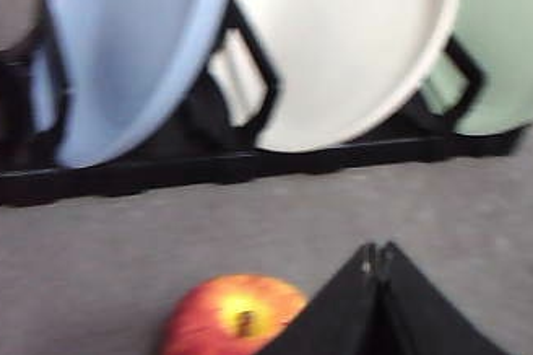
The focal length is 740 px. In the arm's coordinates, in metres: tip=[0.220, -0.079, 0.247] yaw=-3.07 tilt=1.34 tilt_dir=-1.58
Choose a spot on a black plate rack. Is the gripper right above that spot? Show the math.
Black plate rack: pixel (2, 158)
Where the gripper would land: below the picture
Gap right in the picture ≈ -0.155 m
Gap up in the picture ≈ 0.239 m
Picture right, in the arm's axes = (cos(yaw), sin(yaw)) = (cos(-3.07), sin(-3.07)) = (-0.997, -0.072)
Picture up, in the arm's axes = (-sin(yaw), cos(yaw)) = (0.072, -0.997)
Move = gap right × picture right + gap up × picture up = -0.155 × (-0.997, -0.072) + 0.239 × (0.072, -0.997) = (0.172, -0.227) m
New position = tip + move = (0.220, -0.079) + (0.172, -0.227) = (0.392, -0.306) m
Length of the move = √(0.172² + (-0.227)²) = 0.285 m
Lined up (within 0.02 m)? 0.285 ≥ 0.02, so no
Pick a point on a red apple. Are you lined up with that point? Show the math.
Red apple: pixel (229, 316)
Where the gripper would land: below the picture
Gap right in the picture ≈ -0.015 m
Gap up in the picture ≈ 0.129 m
Picture right, in the arm's axes = (cos(yaw), sin(yaw)) = (cos(-3.07), sin(-3.07)) = (-0.997, -0.072)
Picture up, in the arm's axes = (-sin(yaw), cos(yaw)) = (0.072, -0.997)
Move = gap right × picture right + gap up × picture up = -0.015 × (-0.997, -0.072) + 0.129 × (0.072, -0.997) = (0.024, -0.128) m
New position = tip + move = (0.220, -0.079) + (0.024, -0.128) = (0.244, -0.207) m
Length of the move = √(0.024² + (-0.128)²) = 0.130 m
Lined up (within 0.02 m)? 0.130 ≥ 0.02, so no
